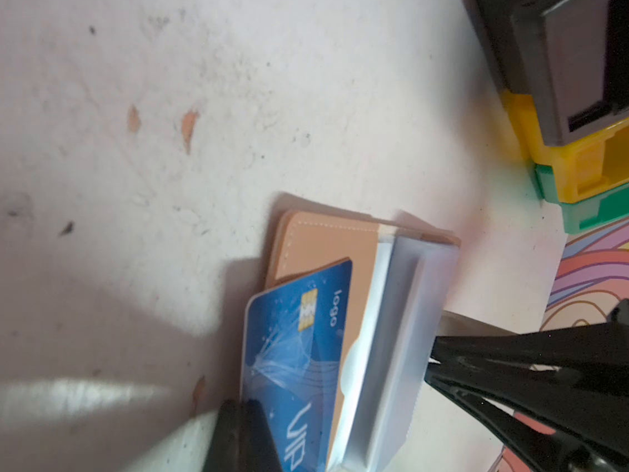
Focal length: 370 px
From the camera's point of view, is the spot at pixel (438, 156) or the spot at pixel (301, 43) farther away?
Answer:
The spot at pixel (438, 156), it's more distant.
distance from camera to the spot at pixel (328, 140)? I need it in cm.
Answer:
The depth is 10.9 cm.
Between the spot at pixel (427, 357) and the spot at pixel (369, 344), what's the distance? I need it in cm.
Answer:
Around 5.5 cm.
